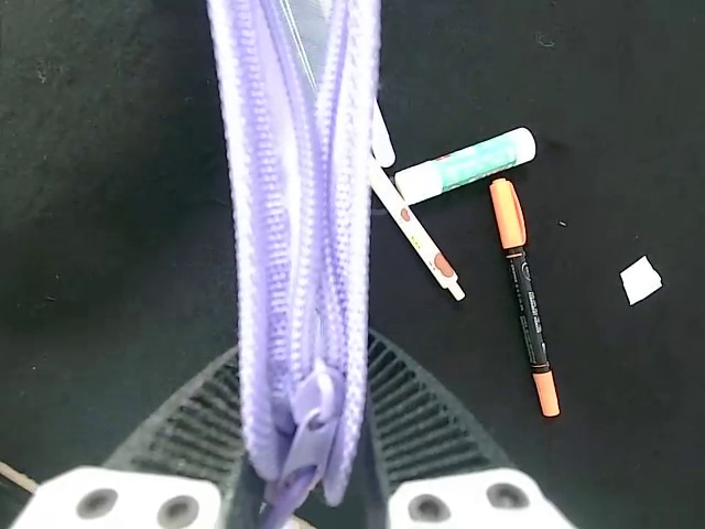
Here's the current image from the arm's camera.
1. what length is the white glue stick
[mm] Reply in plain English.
The maximum extent of the white glue stick is roughly 82 millimeters.
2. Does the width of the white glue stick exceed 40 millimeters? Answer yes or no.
No
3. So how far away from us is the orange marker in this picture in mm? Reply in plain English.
The distance between the lens and the orange marker is 289 millimeters.
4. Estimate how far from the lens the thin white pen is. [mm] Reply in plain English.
The thin white pen sits 284 millimeters from the camera.
